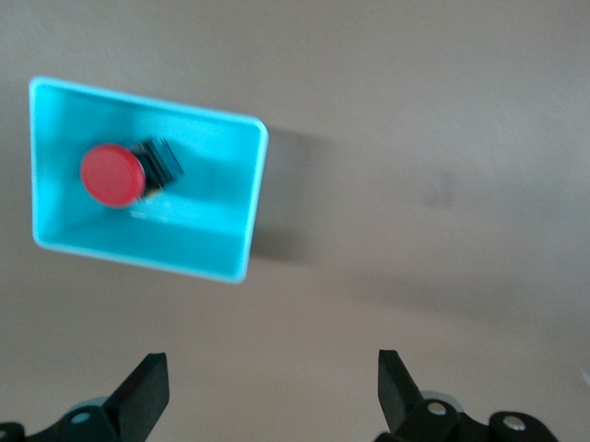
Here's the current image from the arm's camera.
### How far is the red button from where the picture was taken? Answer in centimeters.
21.6 cm, roughly.

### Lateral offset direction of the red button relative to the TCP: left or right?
Looks like left.

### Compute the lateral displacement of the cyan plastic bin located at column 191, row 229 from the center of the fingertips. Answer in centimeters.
8.1 cm left or so.

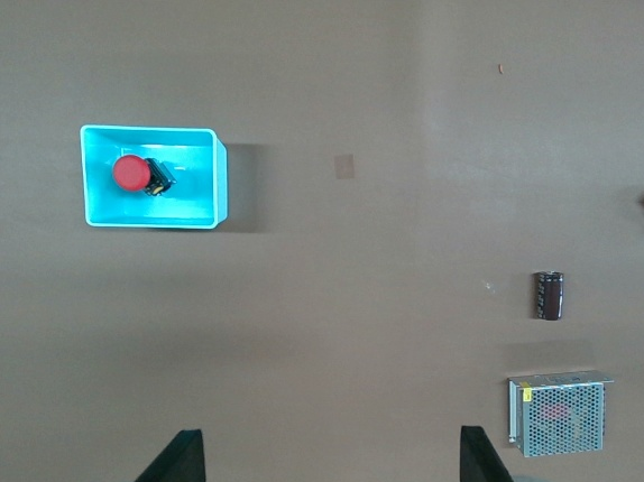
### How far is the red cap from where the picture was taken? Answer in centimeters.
46.4 cm, roughly.

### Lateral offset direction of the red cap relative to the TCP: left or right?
Looks like left.

